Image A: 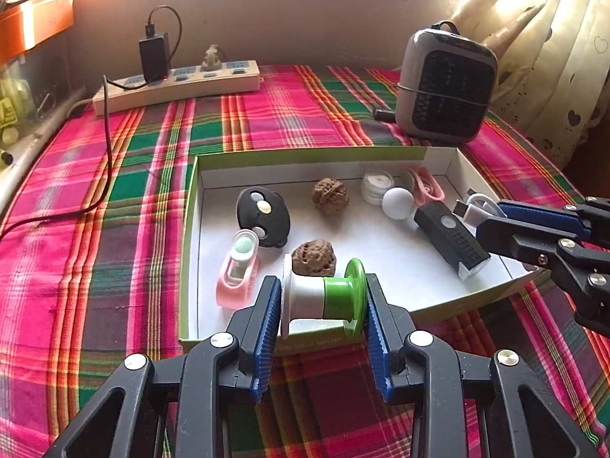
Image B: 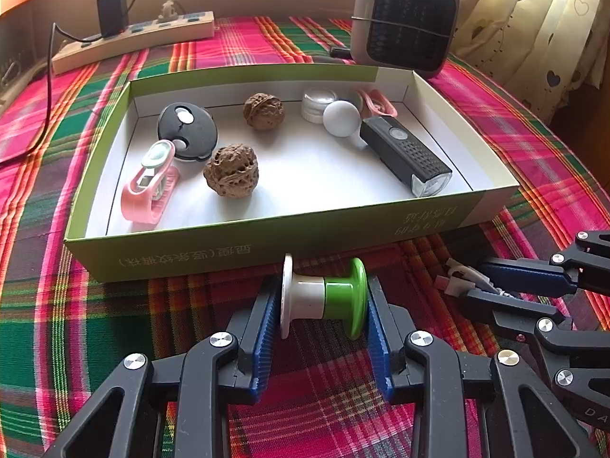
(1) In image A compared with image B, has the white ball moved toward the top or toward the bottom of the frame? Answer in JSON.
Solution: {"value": "toward the bottom"}
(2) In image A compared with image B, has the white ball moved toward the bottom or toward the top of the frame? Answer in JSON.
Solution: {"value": "toward the bottom"}
